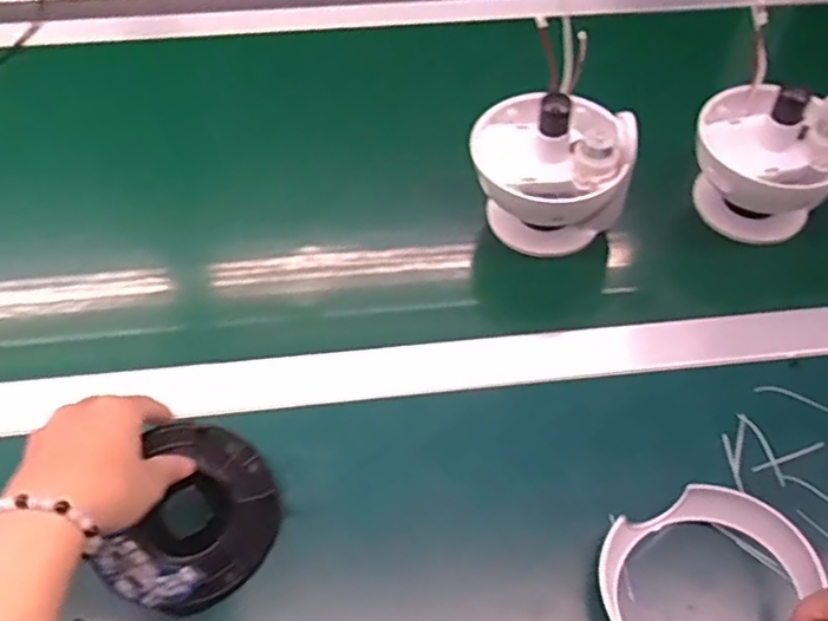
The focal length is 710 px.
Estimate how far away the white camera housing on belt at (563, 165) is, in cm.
54.4
